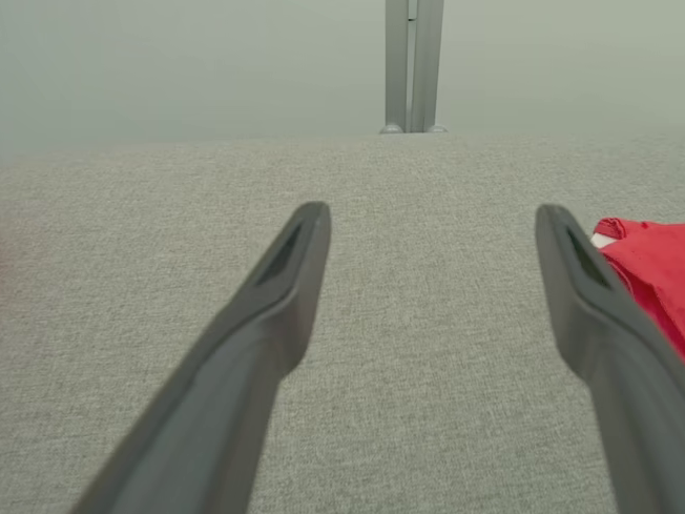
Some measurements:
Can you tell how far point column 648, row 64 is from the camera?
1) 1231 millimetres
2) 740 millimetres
2
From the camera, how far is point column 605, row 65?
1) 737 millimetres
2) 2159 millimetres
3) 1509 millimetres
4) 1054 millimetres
1
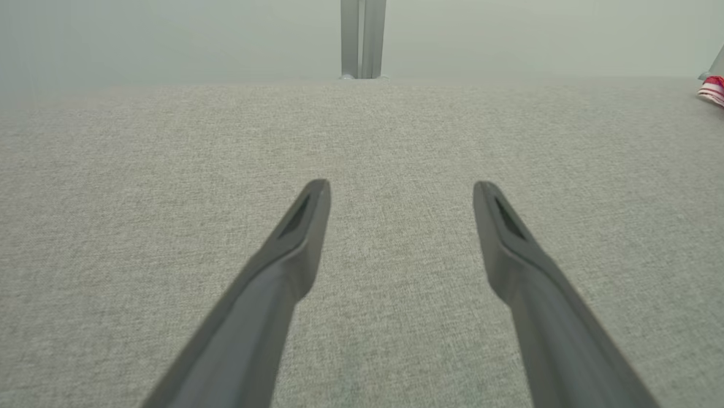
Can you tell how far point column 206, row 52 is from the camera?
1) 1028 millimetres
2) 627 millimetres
2
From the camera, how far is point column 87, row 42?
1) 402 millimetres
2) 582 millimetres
2
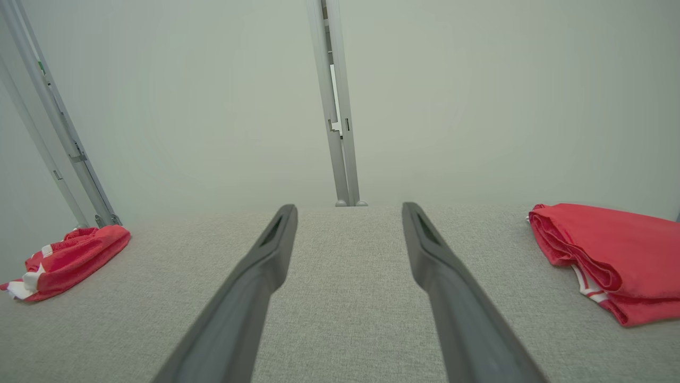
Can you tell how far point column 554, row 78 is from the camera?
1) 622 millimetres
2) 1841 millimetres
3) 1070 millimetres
1
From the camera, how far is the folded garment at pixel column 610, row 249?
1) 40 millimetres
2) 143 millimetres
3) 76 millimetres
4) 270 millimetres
4
